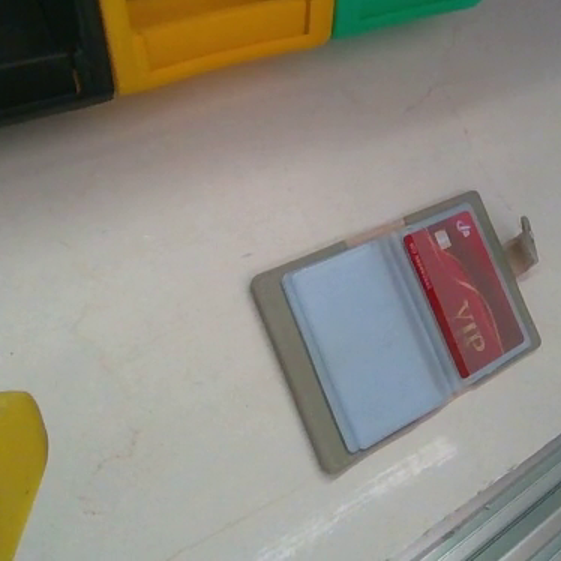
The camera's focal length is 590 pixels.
[request] Gripper's leading side when heading for the red credit card seen at (x=449, y=252), camera view: right or left?
[reply] right
[request] Would a small leftward step of the gripper, as seen by the wrist camera, shrink its side-to-side gap to the red credit card seen at (x=449, y=252)?
[reply] no
